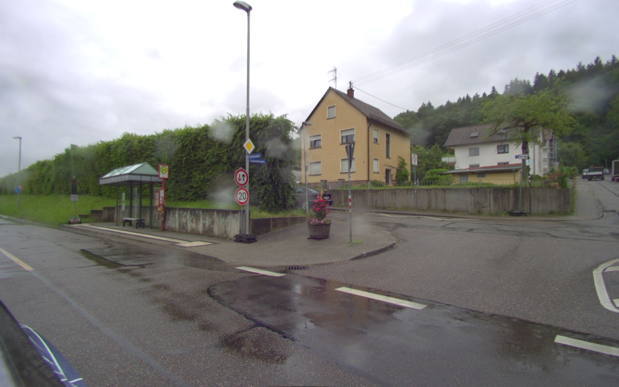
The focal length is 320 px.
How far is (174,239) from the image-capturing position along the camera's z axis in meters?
12.2

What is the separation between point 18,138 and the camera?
34.8m

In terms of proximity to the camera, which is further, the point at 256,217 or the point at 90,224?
the point at 90,224

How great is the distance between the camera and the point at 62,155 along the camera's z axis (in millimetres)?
33123

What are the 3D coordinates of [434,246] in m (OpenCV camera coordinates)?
(3.56, 1.43, 8.82)

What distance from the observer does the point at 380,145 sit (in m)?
31.3

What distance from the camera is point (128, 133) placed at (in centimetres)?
2325

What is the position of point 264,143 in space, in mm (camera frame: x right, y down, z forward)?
(-1649, -1945, 13048)

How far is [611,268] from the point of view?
607 centimetres

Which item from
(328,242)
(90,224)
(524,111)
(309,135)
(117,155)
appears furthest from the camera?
(309,135)

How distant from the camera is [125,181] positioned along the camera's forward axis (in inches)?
585

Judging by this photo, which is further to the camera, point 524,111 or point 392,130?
point 392,130

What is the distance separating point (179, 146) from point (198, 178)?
7.27 ft

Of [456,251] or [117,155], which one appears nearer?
[456,251]

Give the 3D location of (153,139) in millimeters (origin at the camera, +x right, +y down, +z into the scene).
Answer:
(-9607, -3271, 20419)

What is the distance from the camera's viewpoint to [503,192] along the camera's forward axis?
15.9 m

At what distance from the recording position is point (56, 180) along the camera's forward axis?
3474 cm

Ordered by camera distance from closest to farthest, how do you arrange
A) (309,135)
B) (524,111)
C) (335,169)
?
1. (524,111)
2. (335,169)
3. (309,135)

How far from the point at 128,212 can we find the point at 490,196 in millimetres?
19356

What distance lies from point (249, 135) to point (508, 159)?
51790mm

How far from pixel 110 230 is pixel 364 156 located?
20761 mm

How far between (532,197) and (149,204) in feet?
68.5

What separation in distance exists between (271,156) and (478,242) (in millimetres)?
7802
